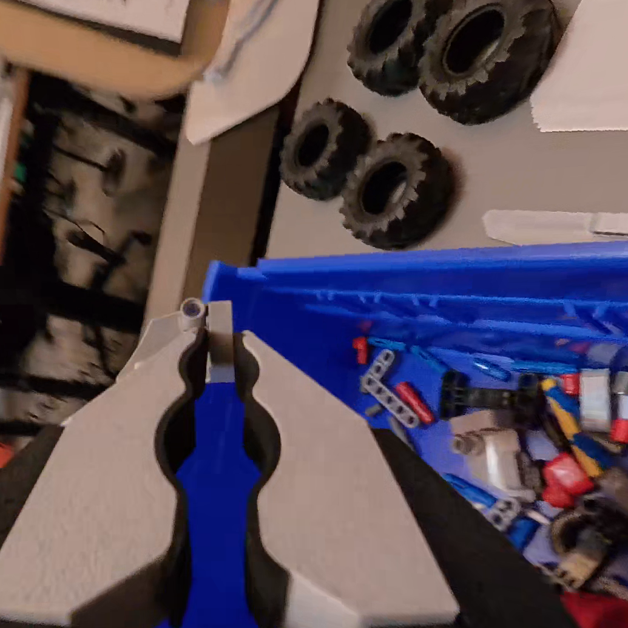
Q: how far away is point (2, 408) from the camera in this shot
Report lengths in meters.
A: 2.286
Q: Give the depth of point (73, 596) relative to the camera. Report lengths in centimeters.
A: 5.5
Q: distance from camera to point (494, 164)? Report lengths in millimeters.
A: 265
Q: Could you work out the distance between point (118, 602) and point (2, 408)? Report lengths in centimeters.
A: 280.6
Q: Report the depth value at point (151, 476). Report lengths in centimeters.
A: 7.7
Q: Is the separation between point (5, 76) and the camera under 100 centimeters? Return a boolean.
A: false
